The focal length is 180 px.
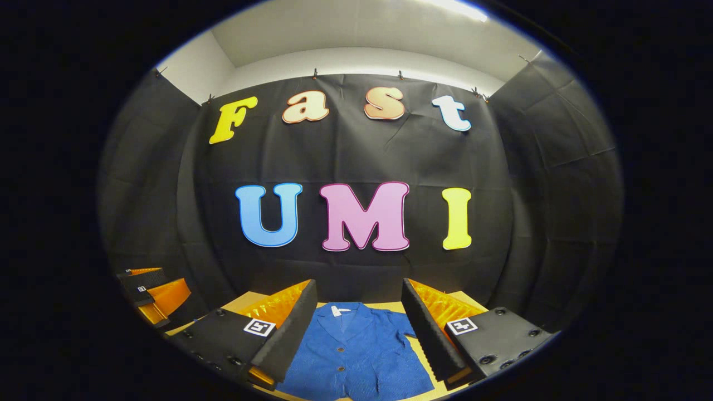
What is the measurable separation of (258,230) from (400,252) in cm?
61.3

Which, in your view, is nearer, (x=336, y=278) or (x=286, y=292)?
(x=286, y=292)

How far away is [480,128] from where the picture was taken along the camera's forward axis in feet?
2.55

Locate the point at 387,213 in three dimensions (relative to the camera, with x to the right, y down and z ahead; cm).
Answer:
(11.8, 3.6, 70.4)

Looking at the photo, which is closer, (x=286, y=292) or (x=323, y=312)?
(x=286, y=292)

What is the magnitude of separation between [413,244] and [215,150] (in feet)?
3.45

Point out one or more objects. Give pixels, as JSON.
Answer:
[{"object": "blue shirt", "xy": [354, 359]}]

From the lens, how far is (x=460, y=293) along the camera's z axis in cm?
68.0

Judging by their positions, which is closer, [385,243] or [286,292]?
[286,292]

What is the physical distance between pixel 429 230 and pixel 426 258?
0.14 meters

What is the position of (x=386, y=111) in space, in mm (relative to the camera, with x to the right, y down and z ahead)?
(142, -522, 756)

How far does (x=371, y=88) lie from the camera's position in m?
0.77

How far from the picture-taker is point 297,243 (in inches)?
27.52

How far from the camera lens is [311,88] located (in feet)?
2.46

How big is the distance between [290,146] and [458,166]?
0.79 m

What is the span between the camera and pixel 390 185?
2.337 ft

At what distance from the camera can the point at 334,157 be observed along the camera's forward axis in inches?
28.20

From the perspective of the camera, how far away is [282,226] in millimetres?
689
